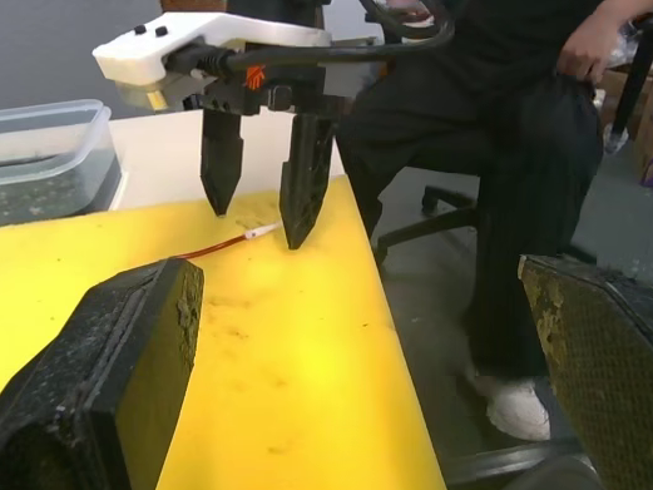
[request] which one is more distant pixel 124,260 or pixel 589,276
[reply] pixel 124,260
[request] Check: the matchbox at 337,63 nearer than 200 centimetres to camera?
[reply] No matchbox in view
[request] What depth would a depth sensor at the camera report for the seated person at 504,85, in centimetres?
[reply] 90.0
